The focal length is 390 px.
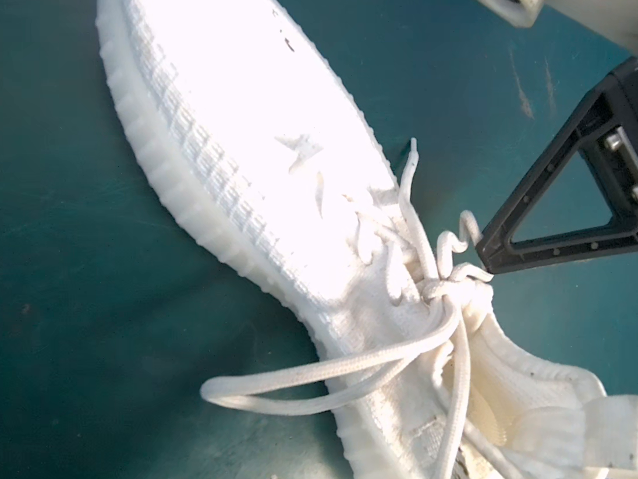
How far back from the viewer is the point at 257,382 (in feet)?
0.47

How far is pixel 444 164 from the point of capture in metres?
0.24

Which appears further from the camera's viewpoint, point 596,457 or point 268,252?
point 268,252

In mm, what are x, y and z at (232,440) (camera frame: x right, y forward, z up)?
(-31, 150, -71)

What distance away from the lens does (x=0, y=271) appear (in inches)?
5.51

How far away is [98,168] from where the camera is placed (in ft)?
0.52

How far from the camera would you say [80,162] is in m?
0.16

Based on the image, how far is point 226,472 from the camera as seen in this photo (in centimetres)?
14.7

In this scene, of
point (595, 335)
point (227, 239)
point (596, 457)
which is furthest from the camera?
point (595, 335)

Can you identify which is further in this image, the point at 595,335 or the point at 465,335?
the point at 595,335

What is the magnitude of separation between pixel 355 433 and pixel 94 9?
0.17 metres

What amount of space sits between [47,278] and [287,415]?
0.09m

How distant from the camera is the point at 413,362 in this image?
0.13 meters

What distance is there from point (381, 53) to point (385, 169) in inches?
3.63

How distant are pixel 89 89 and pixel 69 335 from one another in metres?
0.08

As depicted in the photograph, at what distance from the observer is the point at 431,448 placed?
0.426ft

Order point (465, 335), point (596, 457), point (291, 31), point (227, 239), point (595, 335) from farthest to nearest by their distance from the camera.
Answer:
1. point (595, 335)
2. point (291, 31)
3. point (227, 239)
4. point (465, 335)
5. point (596, 457)

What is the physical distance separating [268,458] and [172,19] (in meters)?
0.15

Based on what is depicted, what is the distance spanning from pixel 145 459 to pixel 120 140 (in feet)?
0.34

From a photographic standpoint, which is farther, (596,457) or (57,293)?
(57,293)

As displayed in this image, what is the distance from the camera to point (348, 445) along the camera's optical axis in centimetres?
15.6

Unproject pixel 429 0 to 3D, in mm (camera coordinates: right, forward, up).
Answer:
(75, 266, 144)

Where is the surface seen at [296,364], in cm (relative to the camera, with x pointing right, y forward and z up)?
(-0.8, 16.7, -5.0)
